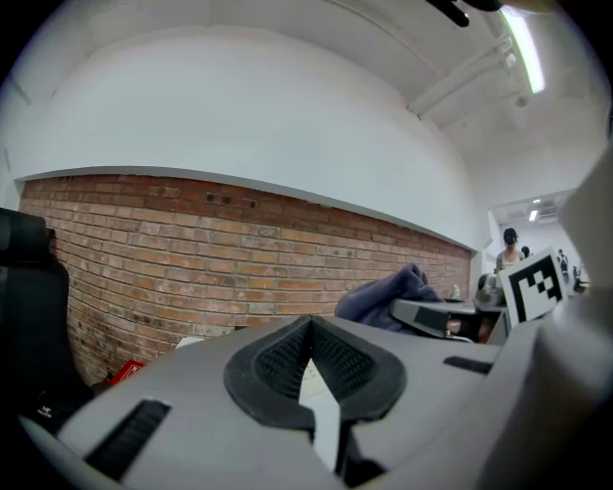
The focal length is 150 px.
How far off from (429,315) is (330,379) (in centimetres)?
11.4

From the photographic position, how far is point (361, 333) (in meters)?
0.08

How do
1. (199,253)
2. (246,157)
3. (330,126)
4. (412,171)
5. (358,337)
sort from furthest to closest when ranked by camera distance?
(412,171)
(330,126)
(199,253)
(246,157)
(358,337)

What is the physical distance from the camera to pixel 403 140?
92.7 cm

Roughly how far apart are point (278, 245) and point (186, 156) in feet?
1.77

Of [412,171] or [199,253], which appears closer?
[199,253]

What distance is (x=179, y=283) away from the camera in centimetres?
52.5

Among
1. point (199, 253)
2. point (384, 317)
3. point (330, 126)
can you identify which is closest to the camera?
point (384, 317)

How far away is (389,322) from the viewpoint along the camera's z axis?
0.519 feet

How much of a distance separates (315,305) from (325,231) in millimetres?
384

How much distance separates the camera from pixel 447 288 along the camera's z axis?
1251 mm

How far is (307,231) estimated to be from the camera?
73.9cm

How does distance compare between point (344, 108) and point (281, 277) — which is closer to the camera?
point (281, 277)

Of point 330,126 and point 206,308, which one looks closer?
point 206,308

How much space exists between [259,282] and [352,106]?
121.8cm

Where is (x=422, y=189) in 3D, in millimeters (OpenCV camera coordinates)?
(892, -428, 941)

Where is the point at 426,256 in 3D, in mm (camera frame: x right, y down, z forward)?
(1046, 109, 1101)

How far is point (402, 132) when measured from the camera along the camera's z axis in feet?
3.09

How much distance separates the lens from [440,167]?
1158 mm

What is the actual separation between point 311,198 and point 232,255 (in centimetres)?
43.7

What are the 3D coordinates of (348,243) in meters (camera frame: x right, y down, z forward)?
(0.235, -0.011, 0.815)

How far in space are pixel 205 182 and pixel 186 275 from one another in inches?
16.72

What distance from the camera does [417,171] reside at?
0.94 m
